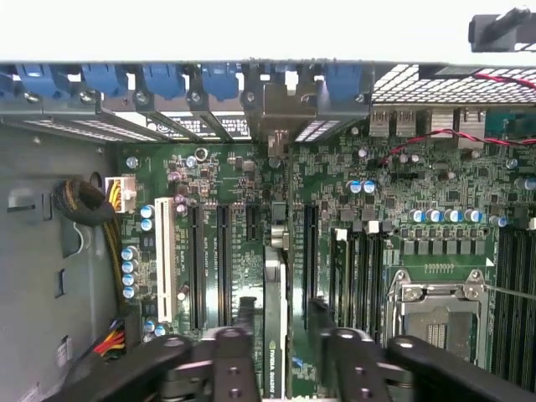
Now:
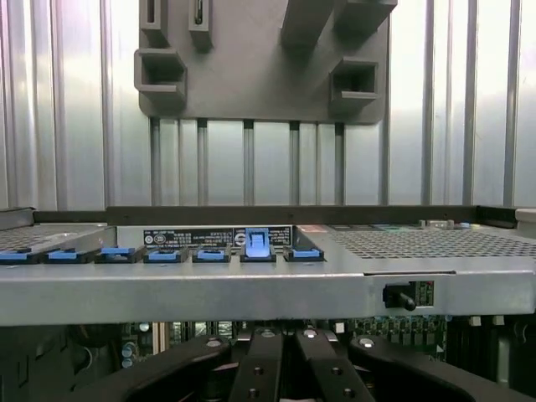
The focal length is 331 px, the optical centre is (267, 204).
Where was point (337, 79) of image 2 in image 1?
out of view
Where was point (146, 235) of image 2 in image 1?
hidden
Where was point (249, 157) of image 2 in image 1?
hidden
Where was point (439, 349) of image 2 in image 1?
[489, 263]
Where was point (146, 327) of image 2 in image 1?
[149, 222]
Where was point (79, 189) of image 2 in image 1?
hidden
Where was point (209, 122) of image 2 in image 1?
out of view
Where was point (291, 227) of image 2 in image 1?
hidden
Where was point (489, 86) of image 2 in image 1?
out of view
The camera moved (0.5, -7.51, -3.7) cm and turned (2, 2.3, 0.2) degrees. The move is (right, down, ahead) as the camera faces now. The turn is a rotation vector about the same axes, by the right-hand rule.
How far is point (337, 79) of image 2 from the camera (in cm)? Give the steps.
Match in image 1: out of view, so can't triangulate
Depth ≈ 27.2 cm
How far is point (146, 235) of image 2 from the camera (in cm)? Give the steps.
Match in image 1: hidden, so can't triangulate
Depth ≈ 26.6 cm
